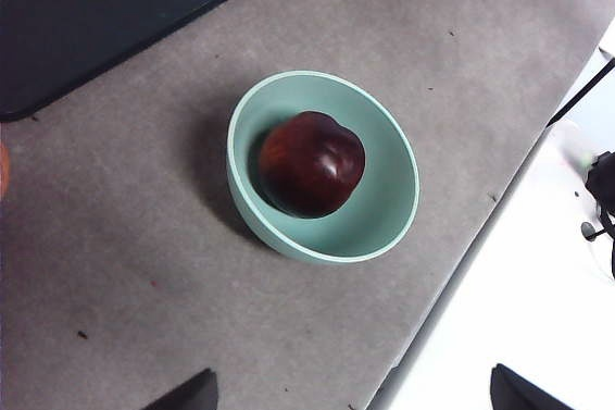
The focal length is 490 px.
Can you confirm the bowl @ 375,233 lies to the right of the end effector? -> Yes
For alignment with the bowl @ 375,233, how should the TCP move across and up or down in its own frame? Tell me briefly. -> Shift 11 mm right and 21 mm down.
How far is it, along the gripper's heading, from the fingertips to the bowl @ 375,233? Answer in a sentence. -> The bowl @ 375,233 lies ahead of the gripper tips, along the gripper axis, by 193 mm.
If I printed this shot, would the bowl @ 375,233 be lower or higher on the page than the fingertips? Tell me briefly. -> In the shot, the bowl @ 375,233 appears higher than the fingertips.
